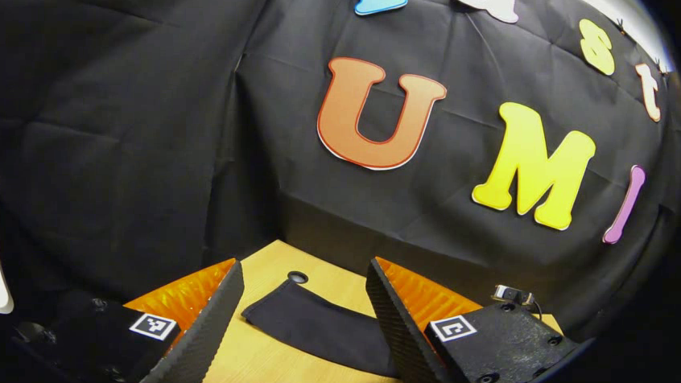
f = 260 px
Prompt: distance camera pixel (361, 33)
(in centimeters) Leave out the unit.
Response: 59.5

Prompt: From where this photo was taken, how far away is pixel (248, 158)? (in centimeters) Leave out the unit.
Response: 69.1

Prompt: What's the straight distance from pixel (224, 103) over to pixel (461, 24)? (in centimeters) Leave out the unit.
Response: 72.9

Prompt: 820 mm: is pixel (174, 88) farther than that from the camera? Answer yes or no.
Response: no

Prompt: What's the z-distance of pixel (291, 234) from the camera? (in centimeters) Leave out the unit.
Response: 73.1

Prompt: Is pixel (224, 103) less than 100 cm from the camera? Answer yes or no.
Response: yes

